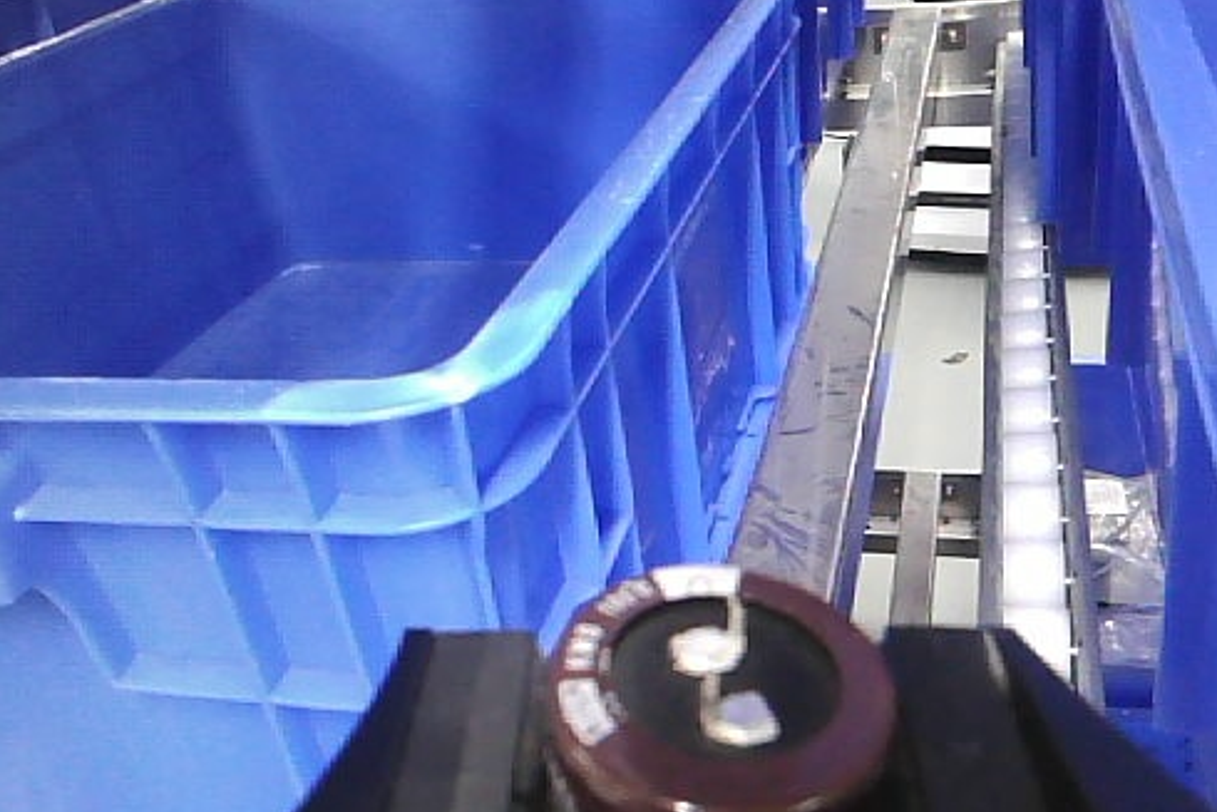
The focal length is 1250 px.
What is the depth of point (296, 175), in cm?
65.3
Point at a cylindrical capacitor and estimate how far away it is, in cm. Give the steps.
Pixel: (721, 708)
Endpoints: (552, 791), (868, 799)
Size in pixels = √((868 − 552)² + (799 − 791)²) = 316 px
Physical size ≈ 2.3 cm
Distance = focal length × physical size / size in pixels = 1250 × 2.3 / 316 = 9.1 cm
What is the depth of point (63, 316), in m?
0.521
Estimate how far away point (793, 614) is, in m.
0.104
